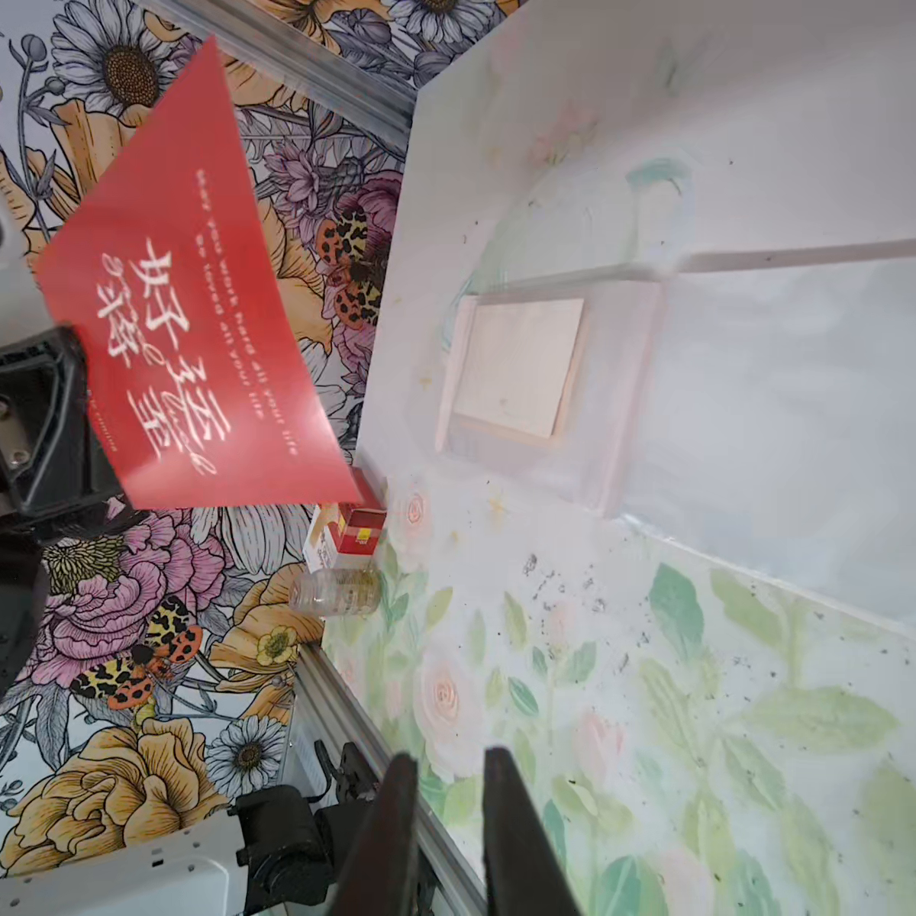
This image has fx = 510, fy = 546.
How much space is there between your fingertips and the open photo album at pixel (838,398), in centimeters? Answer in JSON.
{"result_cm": 24.3}
